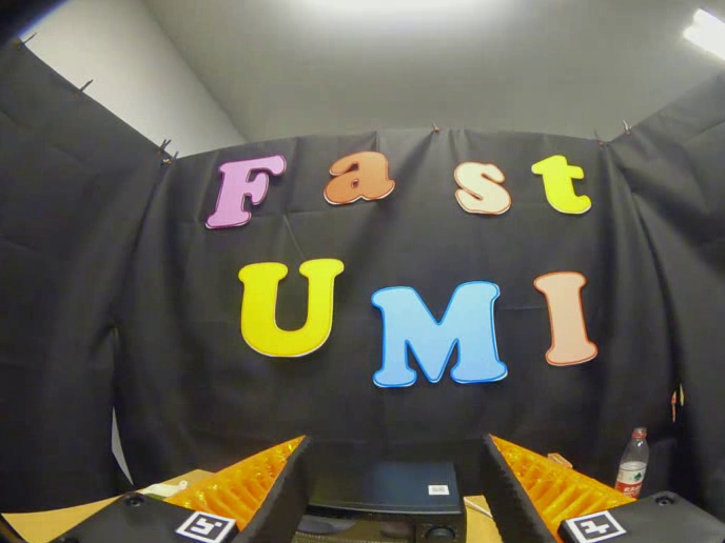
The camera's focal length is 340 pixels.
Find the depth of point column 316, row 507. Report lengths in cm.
About 33.3 cm from the camera.

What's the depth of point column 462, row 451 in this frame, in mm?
It's about 726 mm away.

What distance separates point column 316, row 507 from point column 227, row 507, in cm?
Straight line: 36.4 cm.

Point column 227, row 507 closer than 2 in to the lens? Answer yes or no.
No

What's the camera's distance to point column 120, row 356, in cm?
The camera is 88.8 cm from point column 120, row 356.

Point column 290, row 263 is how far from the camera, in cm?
Roughly 99.1 cm from the viewpoint.

